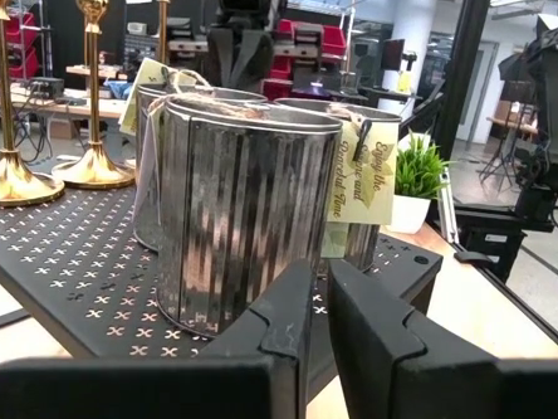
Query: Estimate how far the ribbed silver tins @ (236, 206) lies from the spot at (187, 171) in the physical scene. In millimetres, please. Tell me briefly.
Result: Estimated: 23 millimeters.
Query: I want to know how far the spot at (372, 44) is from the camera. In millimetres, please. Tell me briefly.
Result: The camera is 4041 millimeters from the spot at (372, 44).
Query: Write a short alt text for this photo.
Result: A robot gripper faces a group of ribbed metal containers on a black perforated stand in a workshop.
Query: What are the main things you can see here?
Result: Metal tins with tags, gold stands, a potted plant, a black perforated platform, gripper fingers
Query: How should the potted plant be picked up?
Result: Grip the white pot gently, not the leaves
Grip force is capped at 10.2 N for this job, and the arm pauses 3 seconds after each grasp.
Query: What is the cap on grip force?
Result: Grip force is capped at 10.2 N.
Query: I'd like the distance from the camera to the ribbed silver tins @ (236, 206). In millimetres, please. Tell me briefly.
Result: 152 millimeters.
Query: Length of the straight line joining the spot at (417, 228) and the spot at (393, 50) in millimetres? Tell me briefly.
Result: roughly 3760 millimeters
